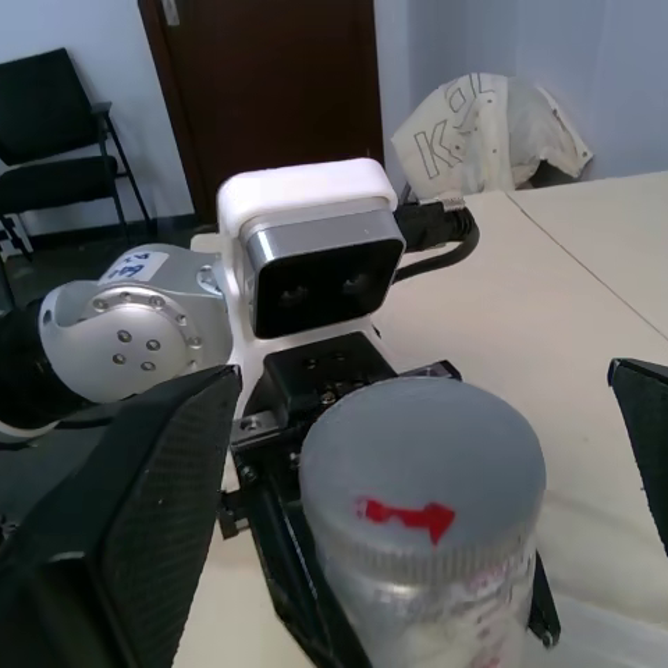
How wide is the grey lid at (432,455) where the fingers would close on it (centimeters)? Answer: 4.4 centimeters.
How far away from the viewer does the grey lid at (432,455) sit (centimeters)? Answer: 10.0 centimeters.
